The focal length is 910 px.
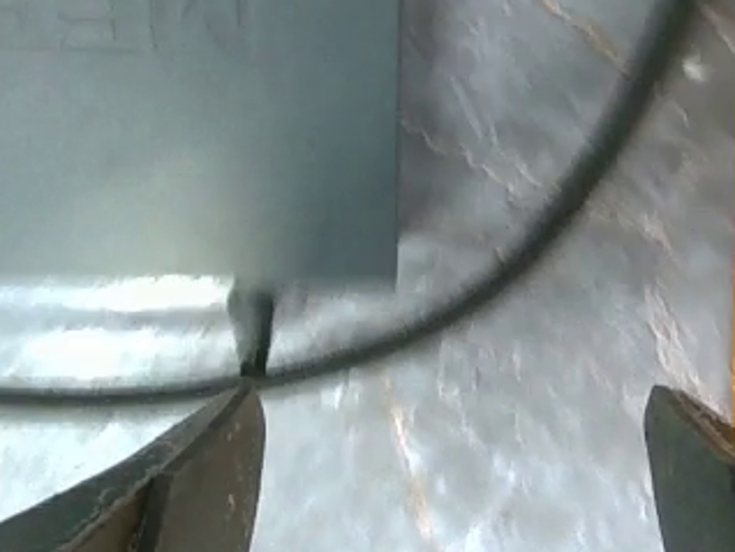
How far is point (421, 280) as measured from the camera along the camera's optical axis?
198 mm

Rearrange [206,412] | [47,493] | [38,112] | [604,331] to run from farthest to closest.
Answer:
[47,493], [604,331], [38,112], [206,412]

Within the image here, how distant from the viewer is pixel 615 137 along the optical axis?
183 mm

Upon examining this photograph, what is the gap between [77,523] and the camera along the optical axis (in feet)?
0.31

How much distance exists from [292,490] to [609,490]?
0.08 m

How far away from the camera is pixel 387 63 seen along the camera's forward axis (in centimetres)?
16.4

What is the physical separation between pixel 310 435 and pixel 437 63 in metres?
0.09

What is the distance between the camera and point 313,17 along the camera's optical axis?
161 millimetres

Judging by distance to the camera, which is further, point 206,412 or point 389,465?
point 389,465

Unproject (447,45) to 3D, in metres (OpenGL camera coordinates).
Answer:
(0.016, 0.045, -0.177)

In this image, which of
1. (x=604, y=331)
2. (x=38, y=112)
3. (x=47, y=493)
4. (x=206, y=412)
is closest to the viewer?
(x=206, y=412)

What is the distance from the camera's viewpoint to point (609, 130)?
0.598 ft

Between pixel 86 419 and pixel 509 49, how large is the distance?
0.13 m

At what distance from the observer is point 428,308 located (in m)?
0.20

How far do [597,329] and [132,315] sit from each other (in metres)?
0.10

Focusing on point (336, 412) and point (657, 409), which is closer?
point (657, 409)

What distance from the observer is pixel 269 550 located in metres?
0.23

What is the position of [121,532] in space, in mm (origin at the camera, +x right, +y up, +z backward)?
(-24, -26, -93)

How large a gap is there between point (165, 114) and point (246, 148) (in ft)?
0.05

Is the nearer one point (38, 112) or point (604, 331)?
point (38, 112)

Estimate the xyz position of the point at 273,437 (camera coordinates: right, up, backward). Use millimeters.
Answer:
(-21, -38, -216)

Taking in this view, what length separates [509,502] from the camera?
22.1 centimetres
